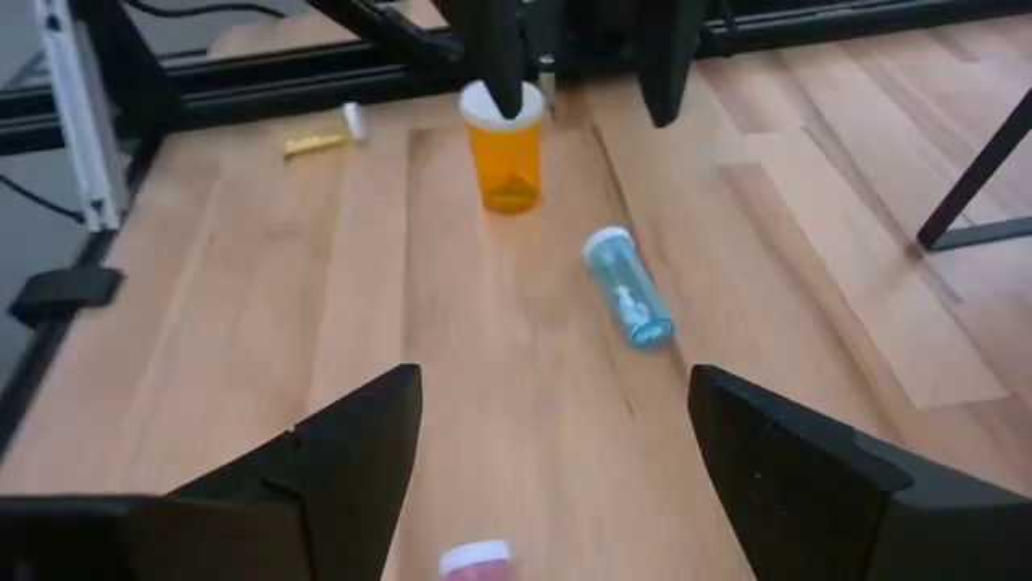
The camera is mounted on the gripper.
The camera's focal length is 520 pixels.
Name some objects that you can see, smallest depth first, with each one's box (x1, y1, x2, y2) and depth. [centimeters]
1. blue transparent vial: [582, 226, 674, 349], 27.5 cm
2. orange pill bottle: [460, 81, 545, 213], 29.4 cm

